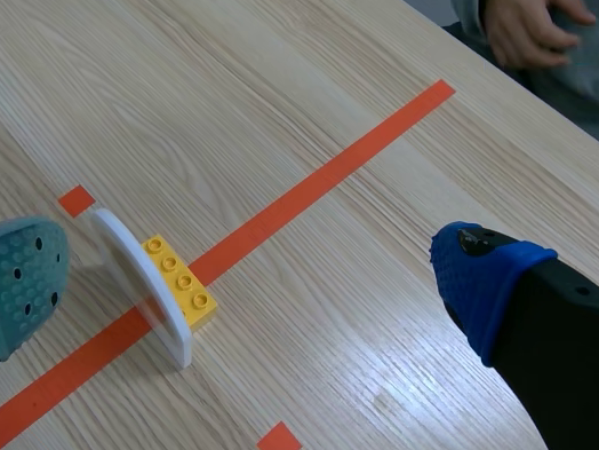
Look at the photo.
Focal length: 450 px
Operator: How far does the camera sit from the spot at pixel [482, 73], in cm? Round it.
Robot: 44cm
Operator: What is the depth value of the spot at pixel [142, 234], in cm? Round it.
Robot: 32cm
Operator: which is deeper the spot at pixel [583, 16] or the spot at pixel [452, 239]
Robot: The spot at pixel [583, 16]
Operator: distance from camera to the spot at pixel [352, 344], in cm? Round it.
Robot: 30cm
